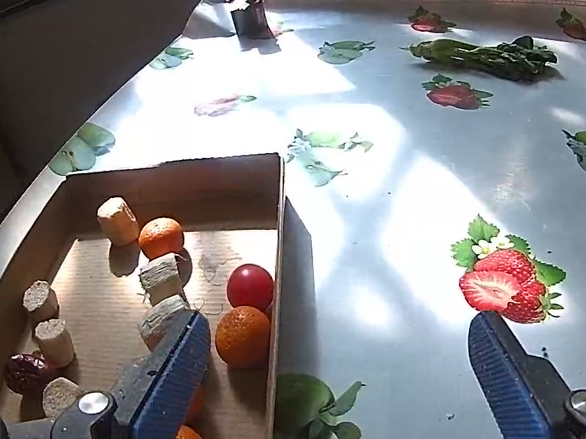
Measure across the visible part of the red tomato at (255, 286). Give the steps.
Real span ≈ 2.7 cm
Edge pixels: (227, 282), (273, 290)
Apparent span = sqrt((273 - 227)^2 + (290 - 282)^2) = 47 px
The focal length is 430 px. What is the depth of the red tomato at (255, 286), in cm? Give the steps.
Depth = focal length * real span / apparent span = 430 * 2.7 / 47 = 24.7 cm
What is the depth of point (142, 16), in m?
1.276
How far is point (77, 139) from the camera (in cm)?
39.0
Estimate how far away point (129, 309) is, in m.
0.247
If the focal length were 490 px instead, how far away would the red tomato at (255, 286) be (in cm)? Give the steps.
Depth = focal length * real span / apparent span = 490 * 2.7 / 47 = 28.1 cm
